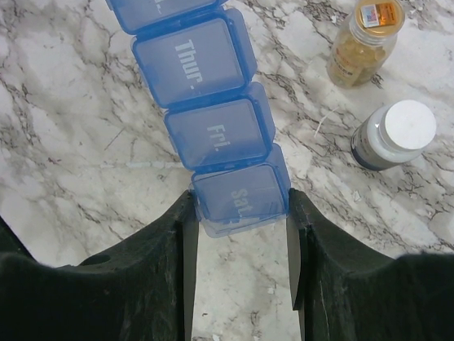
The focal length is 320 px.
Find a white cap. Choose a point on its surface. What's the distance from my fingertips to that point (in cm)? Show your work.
Where the fingertips would meet: pixel (245, 196), depth: about 14.9 cm
White cap: pixel (409, 121), depth: about 23.8 cm
Ahead = object depth - fingertip depth = 23.8 - 14.9 = 8.9 cm
Right of the fingertips: about 11.8 cm
Down from the fingertips: about -4.5 cm
Distance = sqrt(ahead^2 + right^2 + down^2) = sqrt(8.9^2 + 11.8^2 + (-4.5)^2) = 15.4 cm
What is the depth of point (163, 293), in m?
0.086
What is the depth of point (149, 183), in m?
0.325
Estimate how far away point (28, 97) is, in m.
0.345
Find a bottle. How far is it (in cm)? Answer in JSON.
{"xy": [397, 133], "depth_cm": 23.7}
